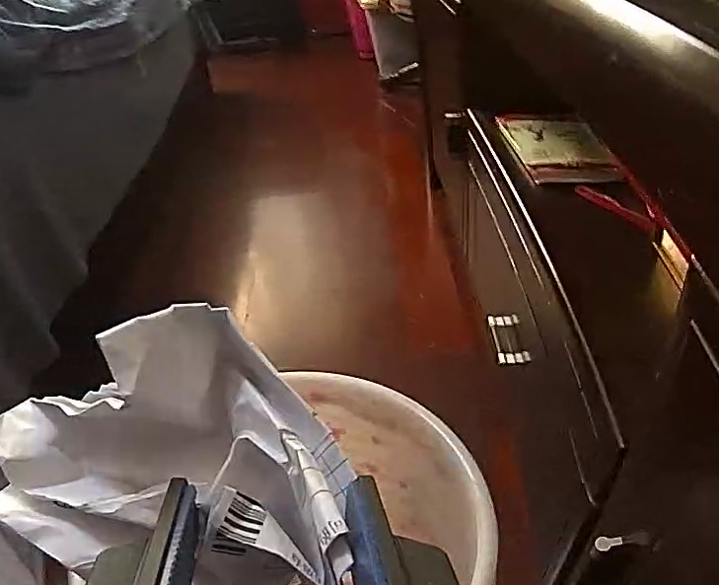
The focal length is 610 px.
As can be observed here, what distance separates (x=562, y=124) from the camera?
0.764 metres

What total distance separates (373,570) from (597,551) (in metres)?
0.336

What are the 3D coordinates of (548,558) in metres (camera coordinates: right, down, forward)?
(0.198, 0.259, 0.544)

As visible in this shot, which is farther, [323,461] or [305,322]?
[305,322]

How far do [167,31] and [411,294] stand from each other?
1030mm

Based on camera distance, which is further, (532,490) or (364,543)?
(532,490)

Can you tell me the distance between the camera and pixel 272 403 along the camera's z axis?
5.39 inches

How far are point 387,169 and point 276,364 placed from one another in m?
0.718

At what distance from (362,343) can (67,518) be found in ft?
2.970

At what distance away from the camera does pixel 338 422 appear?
37.5 cm

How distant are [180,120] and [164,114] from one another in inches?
9.34

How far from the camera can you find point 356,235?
1.301m

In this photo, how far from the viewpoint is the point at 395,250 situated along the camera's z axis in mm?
1242

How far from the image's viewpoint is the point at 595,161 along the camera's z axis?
2.224ft

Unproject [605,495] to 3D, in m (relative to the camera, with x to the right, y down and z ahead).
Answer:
(0.186, 0.144, 0.405)

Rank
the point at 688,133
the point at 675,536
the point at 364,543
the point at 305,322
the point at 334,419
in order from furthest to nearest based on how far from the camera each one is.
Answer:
the point at 305,322, the point at 334,419, the point at 675,536, the point at 688,133, the point at 364,543

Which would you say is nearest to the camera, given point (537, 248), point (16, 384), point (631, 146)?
point (631, 146)

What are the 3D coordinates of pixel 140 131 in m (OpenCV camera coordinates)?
(-0.500, -0.385, 1.316)

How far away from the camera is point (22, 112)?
0.805m

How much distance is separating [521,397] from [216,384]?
595 millimetres

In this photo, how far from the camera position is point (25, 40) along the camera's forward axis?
0.765m

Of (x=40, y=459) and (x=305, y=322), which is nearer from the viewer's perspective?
(x=40, y=459)

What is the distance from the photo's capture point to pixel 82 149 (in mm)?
1015
